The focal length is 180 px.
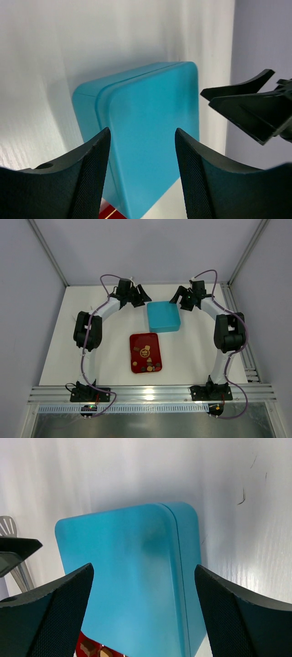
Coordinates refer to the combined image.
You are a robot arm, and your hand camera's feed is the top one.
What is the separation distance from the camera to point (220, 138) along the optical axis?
0.593 m

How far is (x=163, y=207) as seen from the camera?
0.401m

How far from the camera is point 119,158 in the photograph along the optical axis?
0.192m

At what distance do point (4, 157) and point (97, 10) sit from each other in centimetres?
18.9

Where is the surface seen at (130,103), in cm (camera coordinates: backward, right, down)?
(-19.0, -1.7, -0.8)

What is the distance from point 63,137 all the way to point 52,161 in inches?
5.58

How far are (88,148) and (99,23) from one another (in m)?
0.179

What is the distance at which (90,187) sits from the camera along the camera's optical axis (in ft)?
0.295

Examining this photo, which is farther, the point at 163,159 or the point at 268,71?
the point at 268,71

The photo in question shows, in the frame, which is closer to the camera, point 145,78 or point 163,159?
point 145,78

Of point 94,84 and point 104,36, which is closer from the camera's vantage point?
point 94,84

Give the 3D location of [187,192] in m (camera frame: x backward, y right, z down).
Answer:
(-0.104, 0.024, 0.048)

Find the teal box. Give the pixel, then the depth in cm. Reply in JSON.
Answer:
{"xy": [146, 137], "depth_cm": 21.9}

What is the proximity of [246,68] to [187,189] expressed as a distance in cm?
64.6

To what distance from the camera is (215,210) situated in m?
0.070

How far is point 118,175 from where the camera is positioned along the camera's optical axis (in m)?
0.197

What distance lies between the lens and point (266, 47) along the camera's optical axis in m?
0.569

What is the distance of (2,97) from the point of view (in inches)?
6.44
